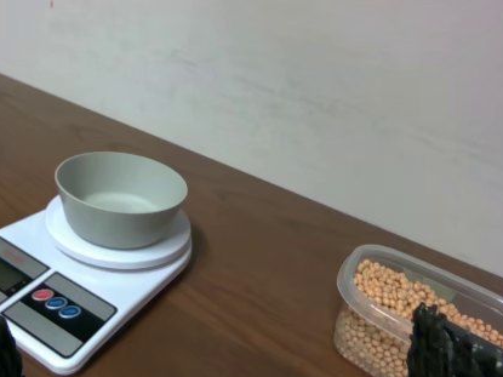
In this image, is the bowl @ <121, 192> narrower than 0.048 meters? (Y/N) N
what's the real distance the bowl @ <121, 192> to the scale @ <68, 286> approx. 12.8 centimeters
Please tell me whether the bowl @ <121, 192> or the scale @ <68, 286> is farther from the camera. the bowl
